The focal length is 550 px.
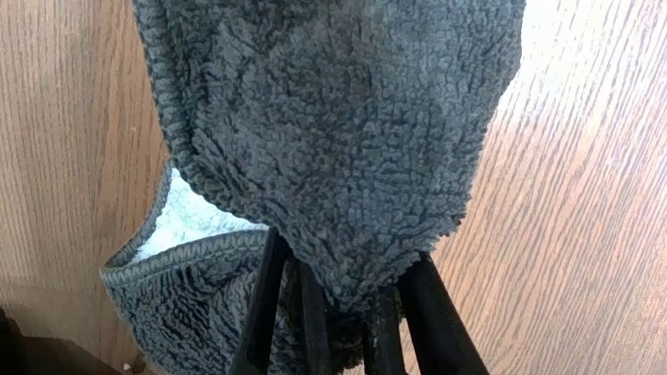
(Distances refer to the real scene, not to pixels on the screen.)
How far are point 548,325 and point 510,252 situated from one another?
0.275ft

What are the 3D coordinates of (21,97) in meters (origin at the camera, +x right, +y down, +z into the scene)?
(-0.242, -0.070, 0.411)

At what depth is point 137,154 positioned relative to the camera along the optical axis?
1.407 feet

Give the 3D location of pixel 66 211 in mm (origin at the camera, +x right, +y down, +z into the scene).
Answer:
(-224, 20, 442)

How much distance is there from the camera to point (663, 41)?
0.421m

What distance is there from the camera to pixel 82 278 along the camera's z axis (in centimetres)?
46.1

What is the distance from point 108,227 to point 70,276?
62 mm

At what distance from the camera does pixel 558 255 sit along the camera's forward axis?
47.3cm

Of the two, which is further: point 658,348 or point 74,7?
point 658,348

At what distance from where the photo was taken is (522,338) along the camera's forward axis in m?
0.498

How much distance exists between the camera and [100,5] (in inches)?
15.42

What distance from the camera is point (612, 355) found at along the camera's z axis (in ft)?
1.662

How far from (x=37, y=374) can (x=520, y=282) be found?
1.487ft

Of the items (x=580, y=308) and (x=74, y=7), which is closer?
(x=74, y=7)

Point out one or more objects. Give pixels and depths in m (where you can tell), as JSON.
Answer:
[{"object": "wooden floor", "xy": [597, 174], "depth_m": 0.451}, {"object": "dark grey-green cloth", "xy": [326, 89]}]

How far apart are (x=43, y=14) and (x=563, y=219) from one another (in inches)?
17.11

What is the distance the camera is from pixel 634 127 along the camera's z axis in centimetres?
44.0
